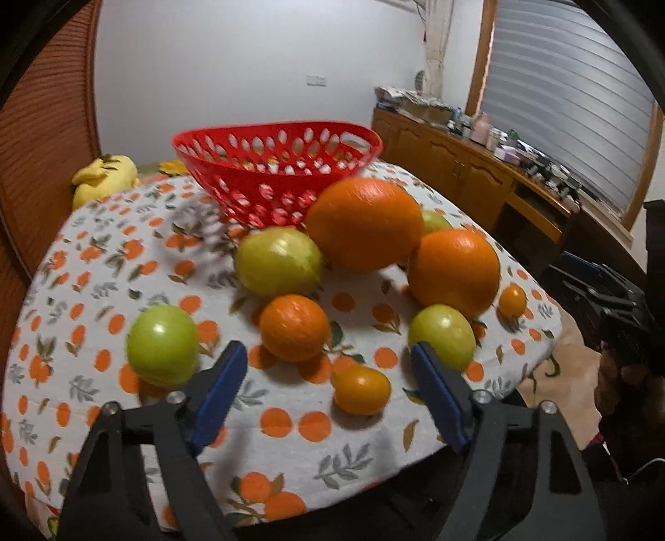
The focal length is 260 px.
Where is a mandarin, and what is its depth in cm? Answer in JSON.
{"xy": [294, 326], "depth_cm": 15.2}
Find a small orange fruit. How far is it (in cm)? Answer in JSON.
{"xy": [362, 389], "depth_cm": 13.7}
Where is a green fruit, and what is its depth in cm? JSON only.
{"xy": [163, 343], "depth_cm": 12.0}
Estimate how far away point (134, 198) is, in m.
0.315
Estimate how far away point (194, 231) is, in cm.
26.8
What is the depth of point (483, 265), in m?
0.168
